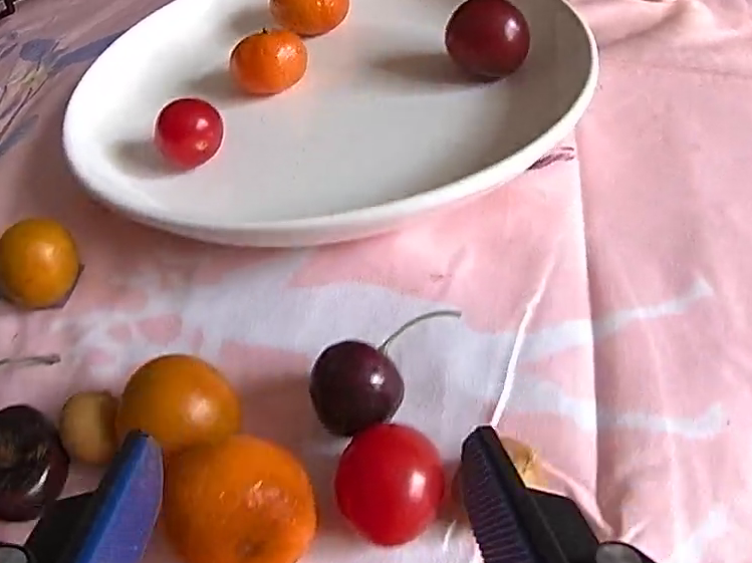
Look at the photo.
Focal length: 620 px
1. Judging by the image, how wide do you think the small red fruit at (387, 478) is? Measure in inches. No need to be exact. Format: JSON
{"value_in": 1}
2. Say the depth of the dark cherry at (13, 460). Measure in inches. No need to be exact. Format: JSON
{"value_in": 7}
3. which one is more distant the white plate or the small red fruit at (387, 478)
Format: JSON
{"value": "white plate"}
